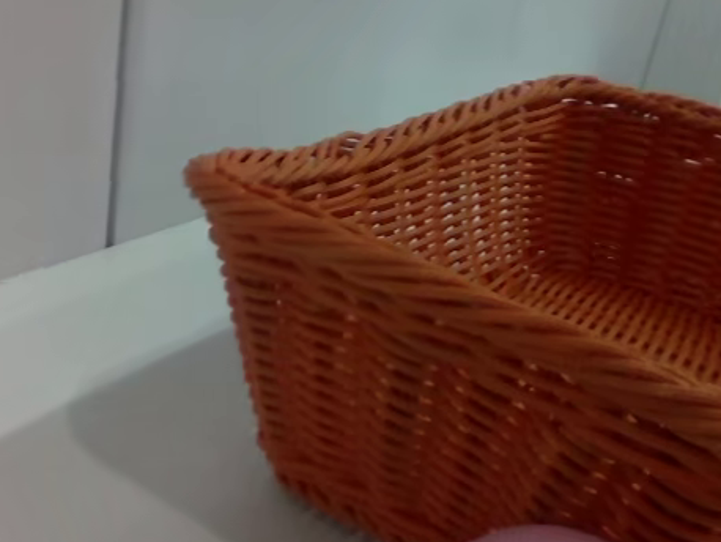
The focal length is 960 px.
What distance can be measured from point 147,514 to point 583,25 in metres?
0.744

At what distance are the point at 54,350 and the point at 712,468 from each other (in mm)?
296

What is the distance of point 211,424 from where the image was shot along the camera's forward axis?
1.333 ft

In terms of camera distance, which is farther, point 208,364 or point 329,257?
point 208,364

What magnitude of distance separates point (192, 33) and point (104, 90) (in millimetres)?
63

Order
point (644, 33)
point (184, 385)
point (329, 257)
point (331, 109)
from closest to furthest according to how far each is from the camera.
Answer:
1. point (329, 257)
2. point (184, 385)
3. point (331, 109)
4. point (644, 33)

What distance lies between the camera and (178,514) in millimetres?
353

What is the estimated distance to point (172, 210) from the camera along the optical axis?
1.868 ft

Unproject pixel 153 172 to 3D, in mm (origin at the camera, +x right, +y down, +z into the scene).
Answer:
(-118, -56, 542)

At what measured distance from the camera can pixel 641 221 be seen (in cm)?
56.2

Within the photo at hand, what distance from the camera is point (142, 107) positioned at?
51.3 cm

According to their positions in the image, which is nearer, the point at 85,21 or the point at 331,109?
the point at 85,21

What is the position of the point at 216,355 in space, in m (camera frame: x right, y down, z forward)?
(-0.069, 0.040, 0.457)

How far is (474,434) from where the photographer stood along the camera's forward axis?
293mm

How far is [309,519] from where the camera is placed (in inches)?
14.29

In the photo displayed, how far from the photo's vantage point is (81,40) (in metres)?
0.461

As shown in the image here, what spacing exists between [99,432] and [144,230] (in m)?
0.194
